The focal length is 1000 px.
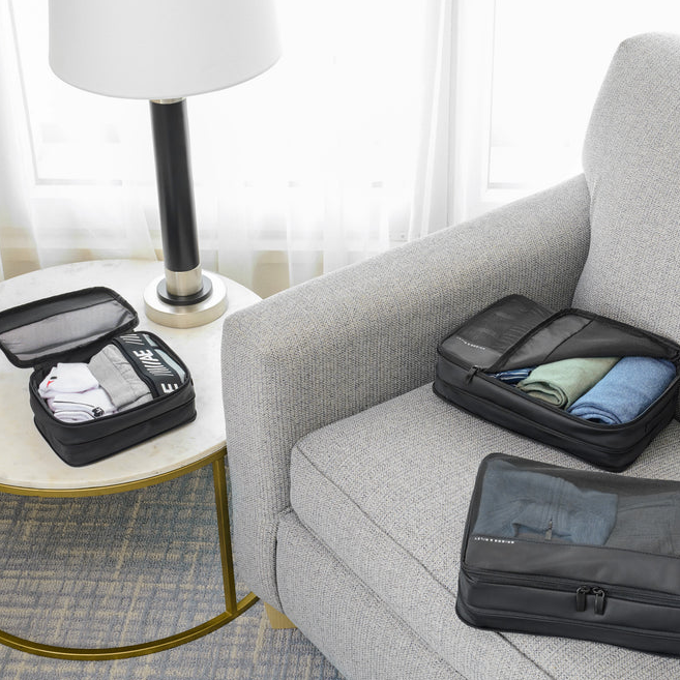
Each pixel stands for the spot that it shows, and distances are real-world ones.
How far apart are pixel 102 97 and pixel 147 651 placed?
45.1 inches

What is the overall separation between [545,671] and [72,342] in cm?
97

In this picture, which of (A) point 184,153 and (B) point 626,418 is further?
(A) point 184,153

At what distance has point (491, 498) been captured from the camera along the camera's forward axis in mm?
1245

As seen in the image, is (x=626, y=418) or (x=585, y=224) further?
(x=585, y=224)

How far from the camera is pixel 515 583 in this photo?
1142mm

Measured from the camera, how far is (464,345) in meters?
1.49

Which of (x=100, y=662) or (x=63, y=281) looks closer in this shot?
(x=100, y=662)

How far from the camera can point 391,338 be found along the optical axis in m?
1.52

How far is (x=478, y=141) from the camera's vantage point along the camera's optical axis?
215 cm

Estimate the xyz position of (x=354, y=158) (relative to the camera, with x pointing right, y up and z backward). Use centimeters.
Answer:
(3, 39, -218)

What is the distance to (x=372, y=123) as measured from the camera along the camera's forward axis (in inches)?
84.9

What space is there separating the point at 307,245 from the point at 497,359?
913 millimetres

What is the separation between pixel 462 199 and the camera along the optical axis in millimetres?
2203

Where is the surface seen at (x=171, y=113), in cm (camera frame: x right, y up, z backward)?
(-28, 38, -166)

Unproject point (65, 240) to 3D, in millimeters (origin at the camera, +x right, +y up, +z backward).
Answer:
(-636, 231, -2327)

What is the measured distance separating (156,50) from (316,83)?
72 cm

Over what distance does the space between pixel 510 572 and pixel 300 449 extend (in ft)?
1.37

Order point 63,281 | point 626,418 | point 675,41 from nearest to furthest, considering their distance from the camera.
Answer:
1. point 626,418
2. point 675,41
3. point 63,281

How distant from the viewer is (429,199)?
7.25 ft

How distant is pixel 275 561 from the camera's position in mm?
1574

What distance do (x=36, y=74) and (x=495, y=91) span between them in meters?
0.99

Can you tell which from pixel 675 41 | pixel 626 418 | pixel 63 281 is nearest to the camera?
pixel 626 418
